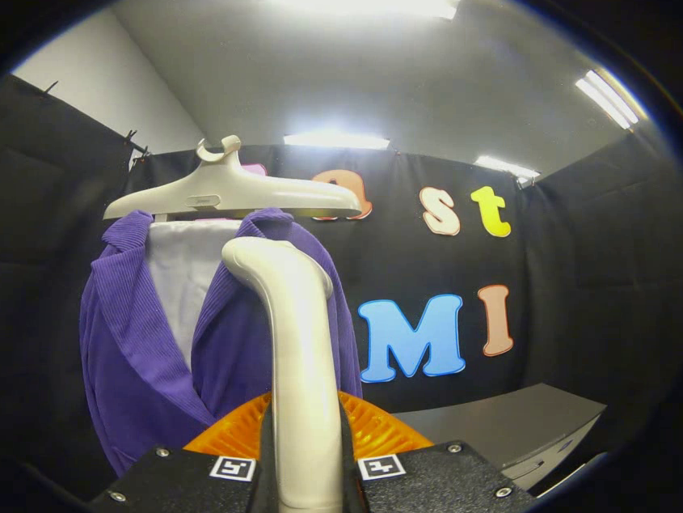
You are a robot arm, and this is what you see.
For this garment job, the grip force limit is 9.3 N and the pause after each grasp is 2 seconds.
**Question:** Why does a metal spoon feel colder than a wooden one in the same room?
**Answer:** Metal conducts heat away from your hand faster than wood does.

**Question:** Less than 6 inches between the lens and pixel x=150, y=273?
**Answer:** No.

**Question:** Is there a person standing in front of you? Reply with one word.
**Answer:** No

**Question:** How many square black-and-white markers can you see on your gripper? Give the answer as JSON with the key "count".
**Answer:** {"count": 2}

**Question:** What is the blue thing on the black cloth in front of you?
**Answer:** A letter M

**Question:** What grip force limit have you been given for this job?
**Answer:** The grip force limit is 9.3 N.

